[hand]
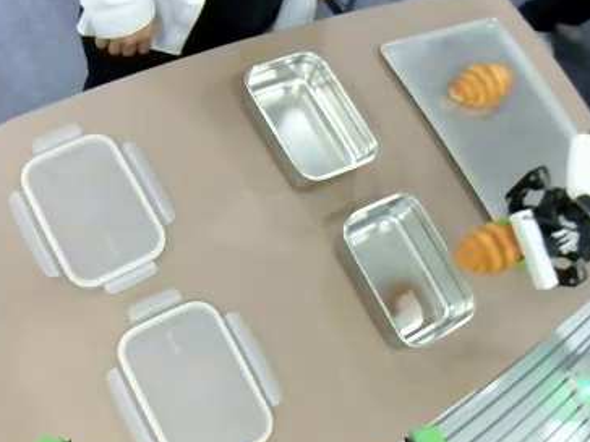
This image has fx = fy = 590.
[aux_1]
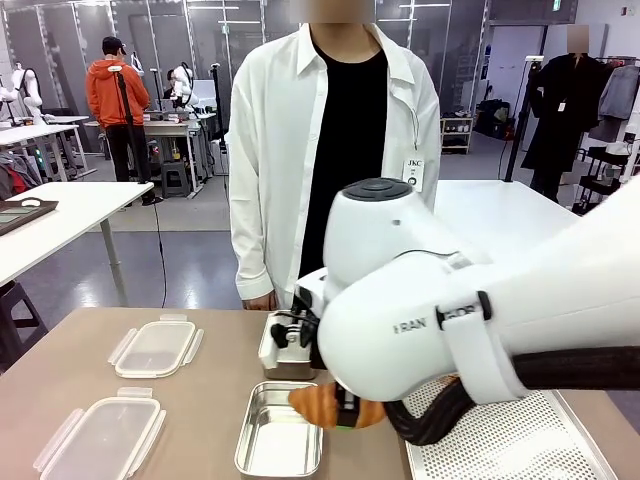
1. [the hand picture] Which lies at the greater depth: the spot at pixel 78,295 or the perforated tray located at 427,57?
perforated tray located at 427,57
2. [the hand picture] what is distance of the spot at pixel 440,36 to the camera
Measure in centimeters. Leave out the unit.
98.7
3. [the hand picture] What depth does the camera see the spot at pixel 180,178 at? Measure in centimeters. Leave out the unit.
73.9
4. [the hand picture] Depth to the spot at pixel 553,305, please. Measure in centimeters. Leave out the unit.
84.5
